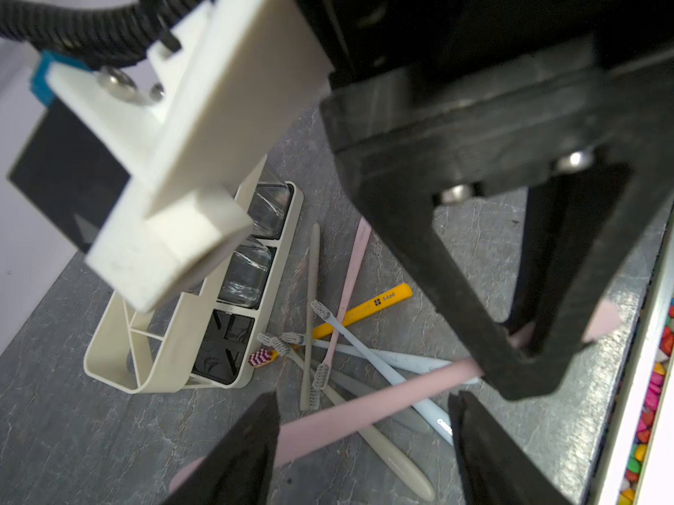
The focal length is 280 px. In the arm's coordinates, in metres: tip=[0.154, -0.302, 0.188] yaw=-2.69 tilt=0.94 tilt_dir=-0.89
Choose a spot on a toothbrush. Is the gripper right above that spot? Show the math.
Toothbrush: at (435, 416)
Going straight down, the gripper lands at: (359, 409)
Gap right in the image ≈ 0.013 m
Gap up in the image ≈ -0.013 m
Image right, in the arm's axes = (cos(yaw), sin(yaw)) = (cos(-2.69), sin(-2.69)) = (-0.900, -0.436)
Image up, in the arm's axes = (-sin(yaw), cos(yaw)) = (0.436, -0.900)
Move = gap right · image right + gap up · image up = 0.013 · (-0.900, -0.436) + (-0.013) · (0.436, -0.900) = (-0.017, 0.006) m
New position = tip + move = (0.154, -0.302) + (-0.017, 0.006) = (0.137, -0.296) m
Distance to move = √((-0.017)² + 0.006²) = 0.018 m
Lined up (within 0.02 m)? 0.018 < 0.02, so yes
